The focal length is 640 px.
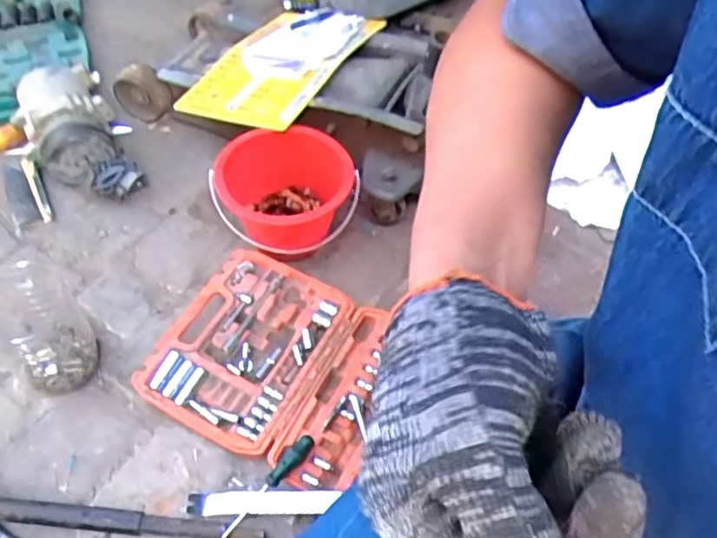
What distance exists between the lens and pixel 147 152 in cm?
97.0

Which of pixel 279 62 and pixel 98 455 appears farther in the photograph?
pixel 279 62

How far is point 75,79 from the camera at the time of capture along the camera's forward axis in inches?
36.04

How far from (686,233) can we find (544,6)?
5.01 inches

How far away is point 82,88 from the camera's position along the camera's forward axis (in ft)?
3.020

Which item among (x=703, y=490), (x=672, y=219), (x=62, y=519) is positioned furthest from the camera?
(x=62, y=519)

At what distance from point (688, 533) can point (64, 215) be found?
0.898 meters

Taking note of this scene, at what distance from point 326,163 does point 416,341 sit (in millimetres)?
696

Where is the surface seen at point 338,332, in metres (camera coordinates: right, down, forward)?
(-0.026, 0.080, 0.801)

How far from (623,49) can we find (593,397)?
16.3 centimetres

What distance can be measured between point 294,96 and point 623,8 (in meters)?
0.671

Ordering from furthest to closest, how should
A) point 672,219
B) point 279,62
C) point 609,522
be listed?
point 279,62 → point 672,219 → point 609,522

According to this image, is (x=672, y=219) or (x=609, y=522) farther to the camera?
(x=672, y=219)

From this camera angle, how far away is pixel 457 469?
0.193 metres

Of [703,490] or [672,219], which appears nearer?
[703,490]

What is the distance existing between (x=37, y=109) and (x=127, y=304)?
1.013 feet

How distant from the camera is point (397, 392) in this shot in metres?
0.217

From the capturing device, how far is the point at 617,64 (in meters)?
0.311

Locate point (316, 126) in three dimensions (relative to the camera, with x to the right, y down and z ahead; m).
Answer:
(-0.059, -0.200, 0.895)

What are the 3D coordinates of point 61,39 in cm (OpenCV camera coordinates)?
(-50.9, -39.3, 109.6)

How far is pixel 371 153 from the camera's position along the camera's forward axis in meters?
0.883

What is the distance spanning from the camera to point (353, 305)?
83.0 cm

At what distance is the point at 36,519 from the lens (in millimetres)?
670
